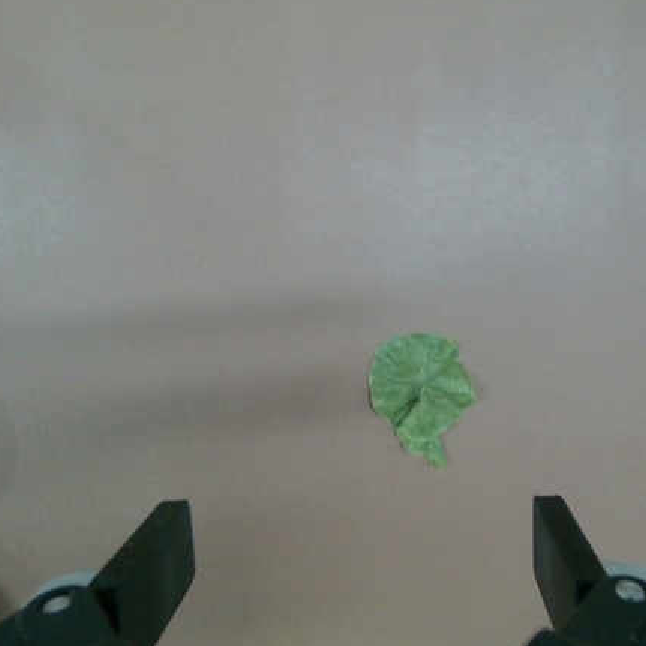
### Are the gripper and the leaf aligned to within 50 millimeters?
Nope.

### How far ahead, along the approach direction, is the leaf from the gripper fingers?
435 millimeters.

